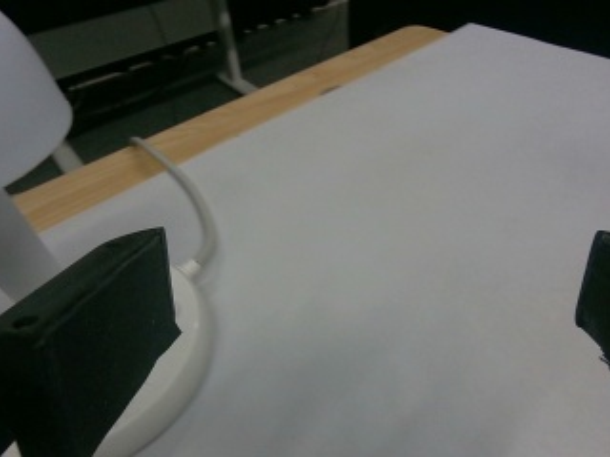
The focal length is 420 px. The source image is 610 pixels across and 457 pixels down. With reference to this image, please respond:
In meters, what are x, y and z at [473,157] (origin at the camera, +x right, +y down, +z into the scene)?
(0.148, -0.063, 0.352)

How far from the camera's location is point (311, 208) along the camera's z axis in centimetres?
32.4

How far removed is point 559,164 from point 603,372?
0.190 metres

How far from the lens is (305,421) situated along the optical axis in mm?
210

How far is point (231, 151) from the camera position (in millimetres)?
387

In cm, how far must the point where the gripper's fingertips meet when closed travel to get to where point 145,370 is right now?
6.1

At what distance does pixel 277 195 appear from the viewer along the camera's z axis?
0.338m

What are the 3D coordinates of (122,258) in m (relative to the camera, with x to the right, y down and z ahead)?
(-0.033, 0.005, 0.077)

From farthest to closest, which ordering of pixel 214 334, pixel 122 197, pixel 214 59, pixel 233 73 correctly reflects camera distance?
pixel 214 59, pixel 233 73, pixel 122 197, pixel 214 334

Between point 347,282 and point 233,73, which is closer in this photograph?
point 347,282

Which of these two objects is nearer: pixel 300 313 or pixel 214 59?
pixel 300 313

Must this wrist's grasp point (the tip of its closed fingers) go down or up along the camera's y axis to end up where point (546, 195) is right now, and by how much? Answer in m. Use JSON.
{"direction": "up", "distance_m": 0.034}

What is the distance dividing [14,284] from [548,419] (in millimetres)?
250

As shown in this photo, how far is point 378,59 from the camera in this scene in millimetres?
521

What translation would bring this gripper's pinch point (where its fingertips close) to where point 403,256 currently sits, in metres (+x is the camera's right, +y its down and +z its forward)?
(0.050, 0.011, 0.169)

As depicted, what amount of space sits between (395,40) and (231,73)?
4.085 feet

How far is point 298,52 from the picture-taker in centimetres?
189.2

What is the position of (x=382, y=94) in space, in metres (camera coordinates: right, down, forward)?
(0.084, -0.146, 0.443)

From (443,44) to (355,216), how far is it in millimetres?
340

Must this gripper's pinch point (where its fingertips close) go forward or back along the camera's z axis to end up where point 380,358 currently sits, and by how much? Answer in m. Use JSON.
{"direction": "forward", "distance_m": 0.117}

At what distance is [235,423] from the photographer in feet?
0.697

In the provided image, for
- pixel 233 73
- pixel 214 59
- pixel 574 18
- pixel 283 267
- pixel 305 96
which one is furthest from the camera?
pixel 214 59

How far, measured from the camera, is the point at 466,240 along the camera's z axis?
11.22 inches

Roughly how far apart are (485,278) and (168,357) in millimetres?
194

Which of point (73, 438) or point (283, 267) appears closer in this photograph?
point (73, 438)

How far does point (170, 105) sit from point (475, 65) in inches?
57.43

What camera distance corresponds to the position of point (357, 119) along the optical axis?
1.345ft
